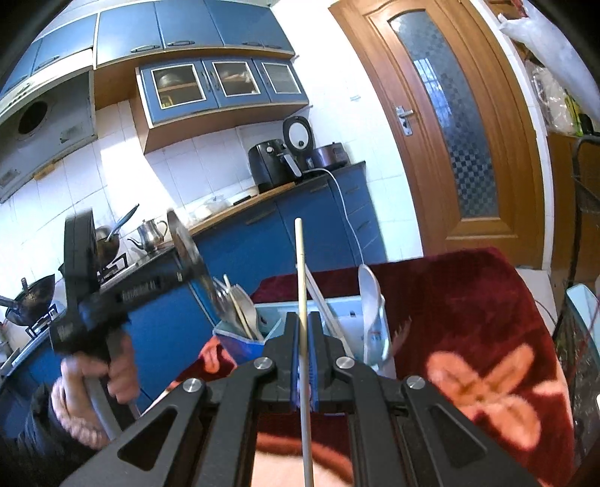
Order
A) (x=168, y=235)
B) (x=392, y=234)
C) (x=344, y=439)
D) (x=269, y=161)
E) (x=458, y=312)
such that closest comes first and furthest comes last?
(x=344, y=439) < (x=458, y=312) < (x=168, y=235) < (x=269, y=161) < (x=392, y=234)

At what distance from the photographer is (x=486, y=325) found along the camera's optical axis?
0.21 m

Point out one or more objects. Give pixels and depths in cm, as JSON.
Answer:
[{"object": "blue holder", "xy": [240, 344], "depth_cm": 20.8}, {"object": "chopstick", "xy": [302, 284], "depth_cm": 14.4}]

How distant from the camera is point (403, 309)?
32.0cm

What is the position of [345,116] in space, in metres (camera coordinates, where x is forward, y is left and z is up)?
(1.266, -0.291, 0.933)

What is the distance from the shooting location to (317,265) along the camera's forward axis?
1.12 metres

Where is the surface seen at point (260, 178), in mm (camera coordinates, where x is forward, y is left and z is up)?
(1212, 222, 452)

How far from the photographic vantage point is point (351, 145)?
1366 mm

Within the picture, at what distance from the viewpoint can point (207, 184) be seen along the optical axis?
122.0 centimetres

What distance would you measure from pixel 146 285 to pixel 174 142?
1280 millimetres

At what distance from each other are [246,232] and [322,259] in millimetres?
438

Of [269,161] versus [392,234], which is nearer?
[269,161]

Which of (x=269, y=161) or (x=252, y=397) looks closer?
(x=252, y=397)

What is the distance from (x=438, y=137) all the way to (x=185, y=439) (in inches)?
55.01

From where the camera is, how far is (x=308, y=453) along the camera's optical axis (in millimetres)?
89

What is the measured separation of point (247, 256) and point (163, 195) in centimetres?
66.4

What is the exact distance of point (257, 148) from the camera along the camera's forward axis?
44.27 inches

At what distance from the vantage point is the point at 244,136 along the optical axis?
4.449ft
